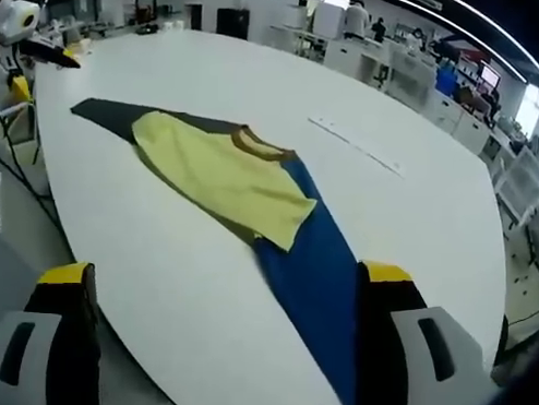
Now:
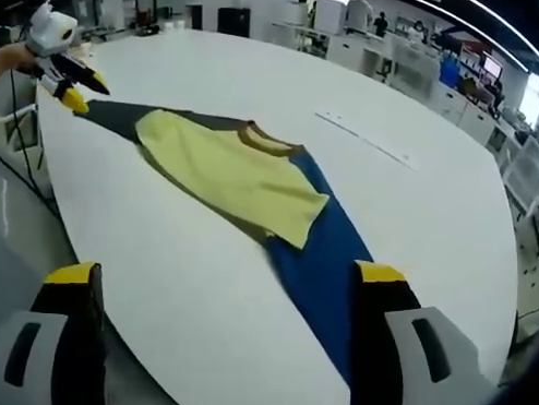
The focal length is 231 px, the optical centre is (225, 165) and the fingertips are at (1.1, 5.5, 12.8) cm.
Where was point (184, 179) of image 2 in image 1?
[178, 180]
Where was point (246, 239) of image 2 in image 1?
[235, 241]
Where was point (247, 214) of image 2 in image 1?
[237, 216]
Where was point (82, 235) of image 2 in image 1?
[78, 234]
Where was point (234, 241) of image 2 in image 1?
[224, 243]
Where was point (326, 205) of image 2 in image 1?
[314, 210]
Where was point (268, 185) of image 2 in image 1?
[259, 188]
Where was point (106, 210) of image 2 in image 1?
[101, 208]
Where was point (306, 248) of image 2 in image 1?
[292, 251]
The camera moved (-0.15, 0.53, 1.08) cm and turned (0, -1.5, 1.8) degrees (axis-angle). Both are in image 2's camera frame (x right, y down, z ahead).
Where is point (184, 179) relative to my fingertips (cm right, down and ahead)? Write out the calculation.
Match in image 1: (178, 180)
Lens distortion: small
Corrected for the turn = (178, 180) rotated by (0, 1.5, -1.8) degrees = (185, 181)
Shift in y = 181 - 179 = 2 px, too small to triangulate
Depth ≈ 34.9 cm
Right of the camera = (x - centre x) × depth / focal length = (184 - 225) × 34.9 / 231 = -6.2 cm
Down from the camera = (y - centre y) × depth / focal length = (179 - 165) × 34.9 / 231 = 2.1 cm
From the fingertips = (right, down, depth) - fingertips = (-6.2, 2.1, 34.9) - (1.1, 5.5, 12.8) = (-7.3, -3.4, 22.1) cm
Between the fingers? no
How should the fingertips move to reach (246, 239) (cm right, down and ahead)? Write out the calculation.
Match in image 1: (235, 241)
Lens distortion: small
Corrected for the turn = (235, 241) rotated by (0, 1.5, -1.8) degrees = (243, 241)
Shift in x = 243 - 246 = -3 px, too small to triangulate
Depth ≈ 28.0 cm
Right of the camera ≈ 2.5 cm
Down from the camera ≈ 9.4 cm
From the fingertips = (right, down, depth) - fingertips = (2.5, 9.4, 28.0) - (1.1, 5.5, 12.8) = (1.4, 3.9, 15.2) cm
Between the fingers? no
